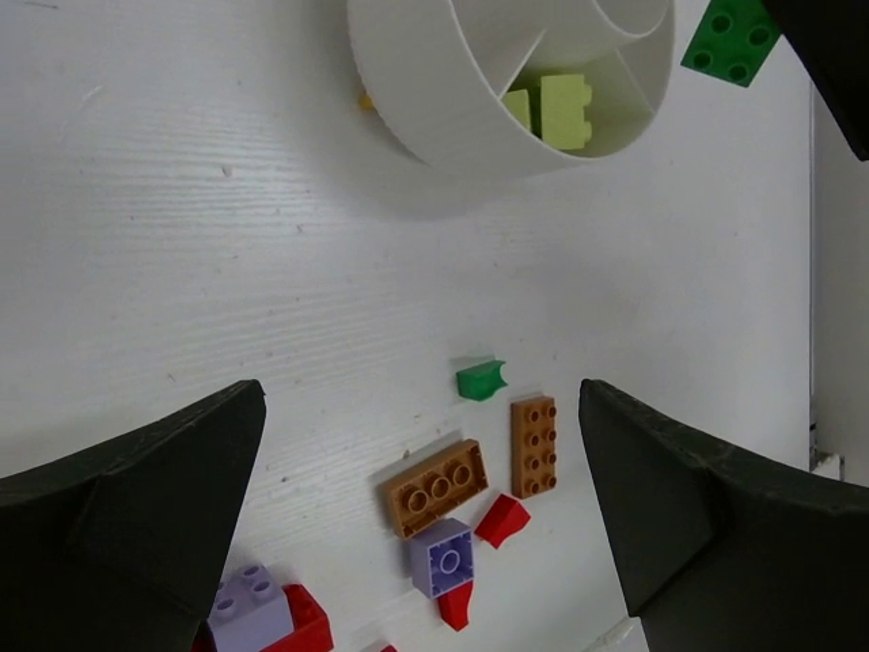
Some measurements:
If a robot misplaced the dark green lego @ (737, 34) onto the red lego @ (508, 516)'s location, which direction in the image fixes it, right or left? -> right
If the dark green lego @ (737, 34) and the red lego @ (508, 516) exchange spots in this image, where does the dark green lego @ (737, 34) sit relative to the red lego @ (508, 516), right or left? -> left
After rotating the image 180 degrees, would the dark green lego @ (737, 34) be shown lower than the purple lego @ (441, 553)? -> yes
